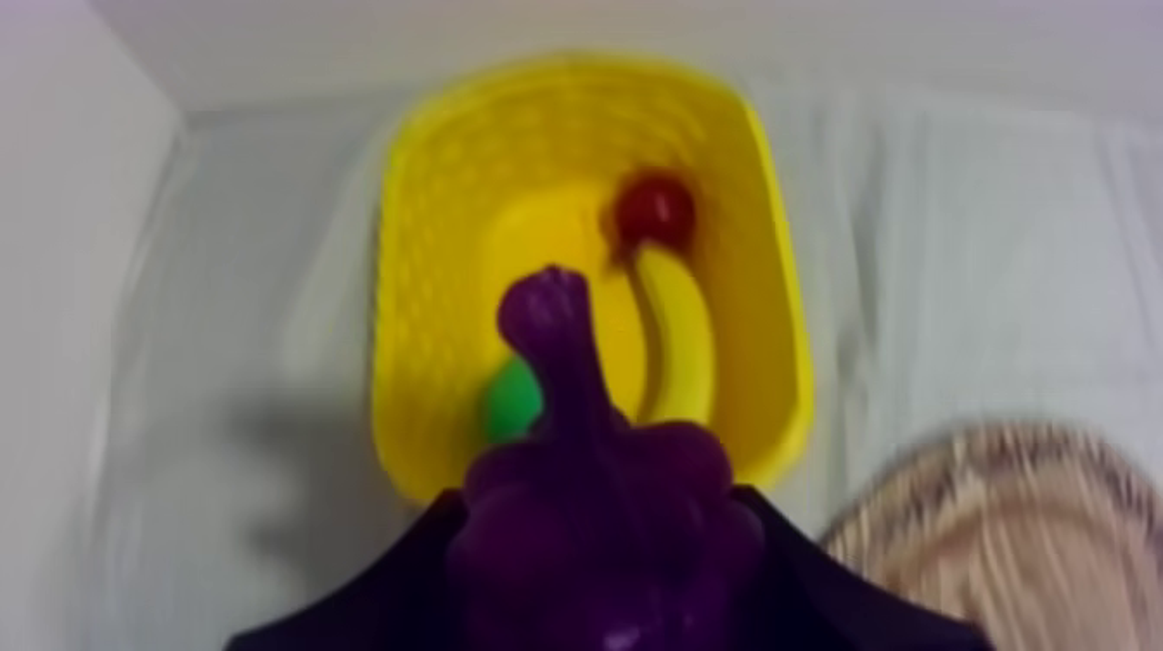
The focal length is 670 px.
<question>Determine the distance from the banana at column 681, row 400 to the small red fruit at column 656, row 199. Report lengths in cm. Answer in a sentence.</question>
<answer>The straight-line distance between the banana at column 681, row 400 and the small red fruit at column 656, row 199 is 11.9 cm.</answer>
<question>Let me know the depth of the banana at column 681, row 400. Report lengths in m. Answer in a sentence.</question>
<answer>The banana at column 681, row 400 sits 0.357 m from the camera.</answer>
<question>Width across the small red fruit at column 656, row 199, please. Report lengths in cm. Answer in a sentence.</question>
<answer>The breadth of the small red fruit at column 656, row 199 is about 4.8 cm.</answer>
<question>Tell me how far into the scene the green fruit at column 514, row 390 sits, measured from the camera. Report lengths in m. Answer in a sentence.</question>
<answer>From where the picture was taken, the green fruit at column 514, row 390 is about 0.348 m away.</answer>
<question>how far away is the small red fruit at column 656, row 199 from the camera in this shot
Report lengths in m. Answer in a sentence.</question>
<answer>The estimated depth of the small red fruit at column 656, row 199 from the camera is 0.388 m.</answer>
